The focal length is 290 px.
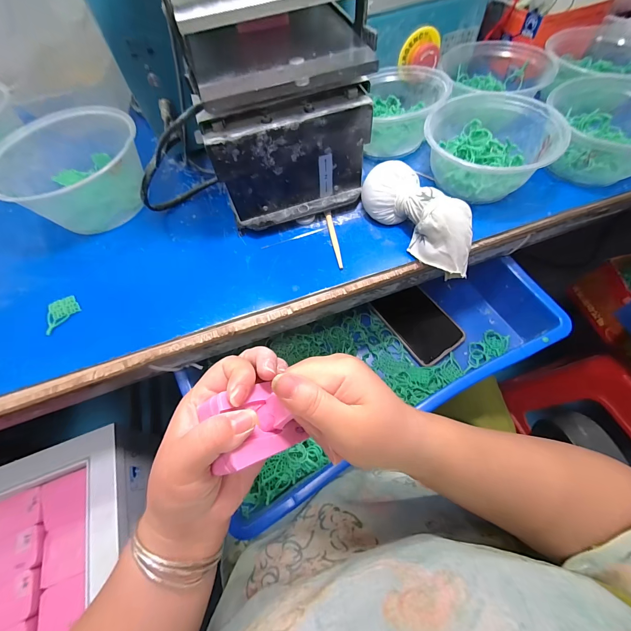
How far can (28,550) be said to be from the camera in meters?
0.36

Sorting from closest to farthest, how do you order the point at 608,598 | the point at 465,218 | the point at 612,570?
the point at 608,598
the point at 612,570
the point at 465,218

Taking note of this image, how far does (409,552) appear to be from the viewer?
19.9 centimetres

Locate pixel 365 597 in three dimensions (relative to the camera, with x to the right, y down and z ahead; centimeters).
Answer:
(3.1, 17.4, 18.0)

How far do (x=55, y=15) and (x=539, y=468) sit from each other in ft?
3.22

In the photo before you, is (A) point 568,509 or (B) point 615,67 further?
(B) point 615,67

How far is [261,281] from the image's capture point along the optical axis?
31.4 cm

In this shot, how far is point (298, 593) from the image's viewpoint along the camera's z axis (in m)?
0.20

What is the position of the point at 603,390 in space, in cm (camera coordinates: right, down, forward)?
(53.6, 14.0, 54.3)

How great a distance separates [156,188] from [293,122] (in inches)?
9.57

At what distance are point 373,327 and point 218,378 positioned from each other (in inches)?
10.65

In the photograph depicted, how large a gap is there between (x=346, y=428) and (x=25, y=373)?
1.063 feet

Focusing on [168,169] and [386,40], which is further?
[168,169]

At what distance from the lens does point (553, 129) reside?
0.993 feet

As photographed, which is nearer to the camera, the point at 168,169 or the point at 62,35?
the point at 168,169

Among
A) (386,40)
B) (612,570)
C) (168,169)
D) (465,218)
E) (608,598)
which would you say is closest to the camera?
(608,598)

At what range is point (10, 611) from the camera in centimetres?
33.0

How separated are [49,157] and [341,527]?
21.87 inches

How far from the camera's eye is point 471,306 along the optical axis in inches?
16.82

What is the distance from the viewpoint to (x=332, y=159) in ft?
1.00

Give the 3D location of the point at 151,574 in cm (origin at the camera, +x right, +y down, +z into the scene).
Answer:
(-10.0, 15.8, 17.8)

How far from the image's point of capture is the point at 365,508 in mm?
269
